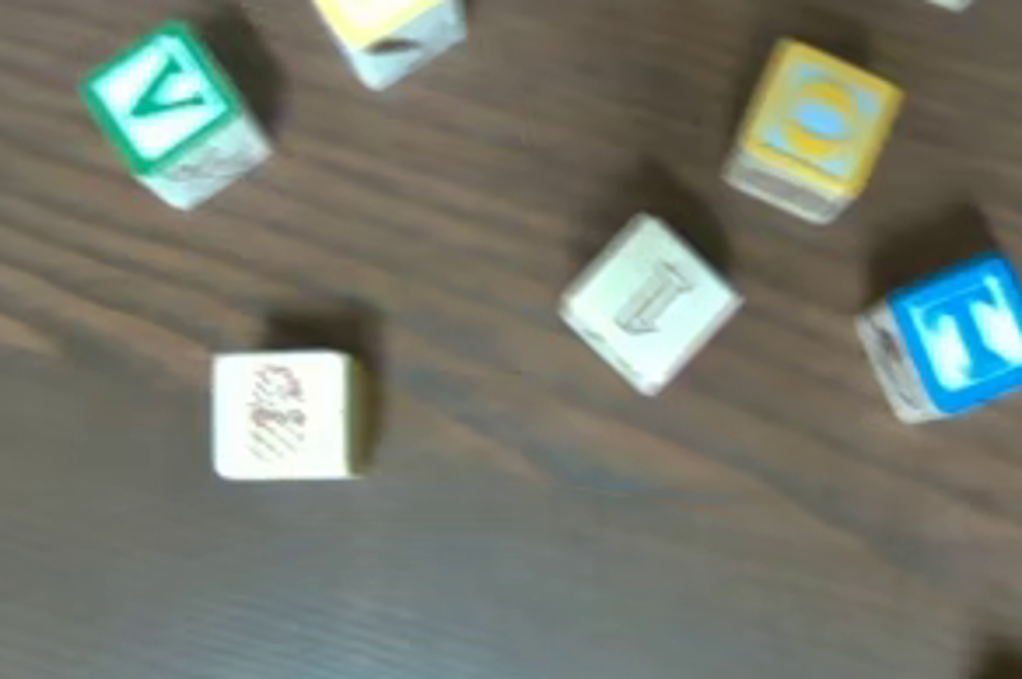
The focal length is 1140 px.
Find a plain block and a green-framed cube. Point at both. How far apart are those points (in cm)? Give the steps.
Plain block: pixel (649, 302), depth ~ 27.0 cm
Green-framed cube: pixel (166, 106), depth ~ 27.5 cm
Difference in the image plane ~ 12.6 cm
Depth difference = 27.5 - 27.0 = 0.5 cm
Total distance = sqrt(difference in the image plane**2 + depth difference**2) = sqrt(12.6**2 + 0.5**2) = 12.6 cm
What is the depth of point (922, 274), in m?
0.299
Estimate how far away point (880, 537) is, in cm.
29.7
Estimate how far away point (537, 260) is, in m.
0.302
